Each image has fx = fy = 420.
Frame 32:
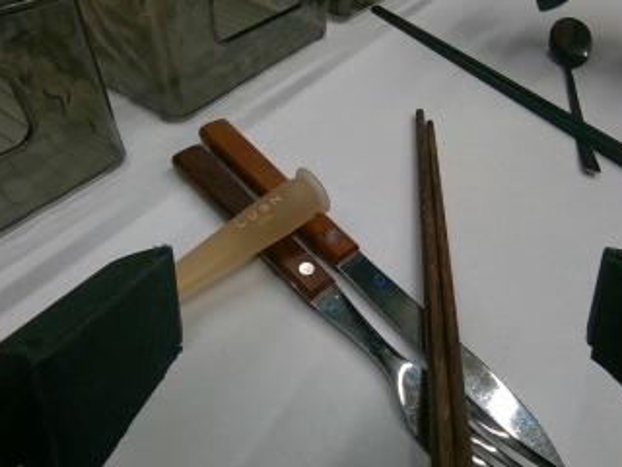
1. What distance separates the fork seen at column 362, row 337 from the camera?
It's about 15.2 cm away.
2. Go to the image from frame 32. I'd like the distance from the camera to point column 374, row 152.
Approximately 22.5 cm.
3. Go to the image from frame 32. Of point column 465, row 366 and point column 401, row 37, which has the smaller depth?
That's point column 465, row 366.
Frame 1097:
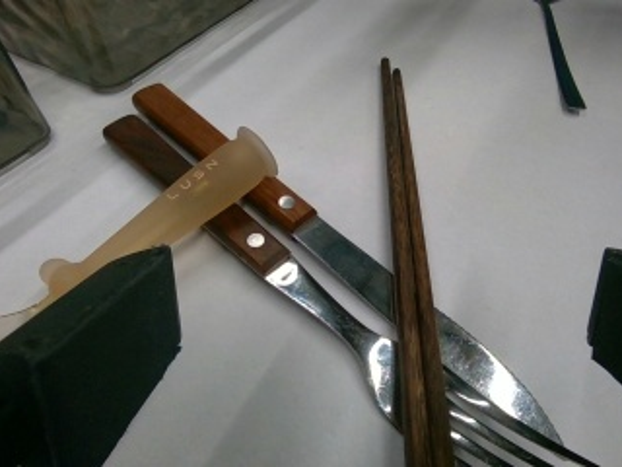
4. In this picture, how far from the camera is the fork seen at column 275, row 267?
Its depth is about 14.2 cm.
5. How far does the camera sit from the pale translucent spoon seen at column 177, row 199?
Roughly 13.7 cm.
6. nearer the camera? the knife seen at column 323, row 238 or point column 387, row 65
The closer one is the knife seen at column 323, row 238.
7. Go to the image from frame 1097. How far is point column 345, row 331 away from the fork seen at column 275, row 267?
About 3.2 cm apart.
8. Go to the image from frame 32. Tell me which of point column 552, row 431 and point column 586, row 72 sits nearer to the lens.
Closer: point column 552, row 431
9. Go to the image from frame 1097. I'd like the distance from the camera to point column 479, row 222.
It's roughly 16.2 cm from the lens.
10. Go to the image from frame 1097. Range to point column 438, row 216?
16.4 cm.
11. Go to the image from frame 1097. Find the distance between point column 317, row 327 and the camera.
Approximately 13.5 cm.
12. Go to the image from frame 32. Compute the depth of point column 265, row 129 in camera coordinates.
23.1 cm from the camera.
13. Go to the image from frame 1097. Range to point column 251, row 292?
Close to 14.2 cm.
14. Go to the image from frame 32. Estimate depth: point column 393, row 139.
23.4 cm, roughly.
